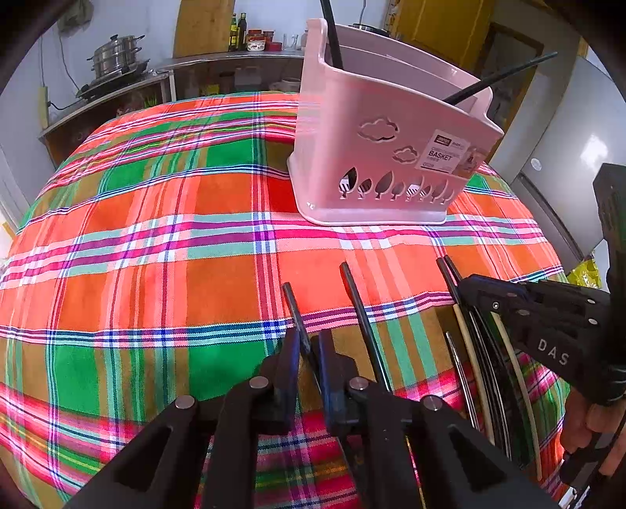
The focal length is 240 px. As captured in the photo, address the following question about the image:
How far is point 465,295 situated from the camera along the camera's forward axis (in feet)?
0.489

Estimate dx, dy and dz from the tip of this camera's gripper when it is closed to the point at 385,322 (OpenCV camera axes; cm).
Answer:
(4.6, -0.6, 0.7)

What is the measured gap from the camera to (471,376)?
123 millimetres

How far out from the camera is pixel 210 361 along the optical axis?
0.366 ft

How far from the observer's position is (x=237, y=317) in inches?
4.97

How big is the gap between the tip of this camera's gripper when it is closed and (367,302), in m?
0.041

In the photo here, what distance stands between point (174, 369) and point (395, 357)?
0.403 ft

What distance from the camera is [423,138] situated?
4.74 inches

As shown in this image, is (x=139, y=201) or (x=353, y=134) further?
(x=139, y=201)

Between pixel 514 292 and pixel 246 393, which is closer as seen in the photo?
pixel 246 393

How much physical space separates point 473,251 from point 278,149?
0.685 ft

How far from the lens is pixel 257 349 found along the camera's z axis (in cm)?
11.9

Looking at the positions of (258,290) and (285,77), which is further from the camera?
(285,77)

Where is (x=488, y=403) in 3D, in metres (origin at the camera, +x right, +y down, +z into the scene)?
(0.119, 0.087, 0.110)

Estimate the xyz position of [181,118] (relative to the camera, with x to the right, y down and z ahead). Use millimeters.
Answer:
(-192, -232, 264)

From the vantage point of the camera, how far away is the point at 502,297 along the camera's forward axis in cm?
11.9

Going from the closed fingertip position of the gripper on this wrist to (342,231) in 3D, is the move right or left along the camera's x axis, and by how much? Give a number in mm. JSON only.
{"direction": "right", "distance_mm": 24}

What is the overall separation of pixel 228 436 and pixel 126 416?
0.087 metres

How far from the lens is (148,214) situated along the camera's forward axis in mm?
150

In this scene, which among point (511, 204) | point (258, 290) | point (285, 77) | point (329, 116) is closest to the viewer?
point (329, 116)

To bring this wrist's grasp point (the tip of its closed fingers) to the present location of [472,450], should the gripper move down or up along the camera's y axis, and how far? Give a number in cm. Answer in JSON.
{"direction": "down", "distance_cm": 1.6}

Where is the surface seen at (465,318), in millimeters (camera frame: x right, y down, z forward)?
(111, 32, 145)

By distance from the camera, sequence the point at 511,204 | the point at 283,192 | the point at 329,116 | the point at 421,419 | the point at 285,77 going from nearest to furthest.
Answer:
the point at 421,419
the point at 329,116
the point at 283,192
the point at 511,204
the point at 285,77

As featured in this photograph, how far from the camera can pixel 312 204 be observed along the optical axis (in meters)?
0.169

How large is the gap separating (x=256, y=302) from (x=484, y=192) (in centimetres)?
32.1

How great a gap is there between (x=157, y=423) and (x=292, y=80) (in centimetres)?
164.3
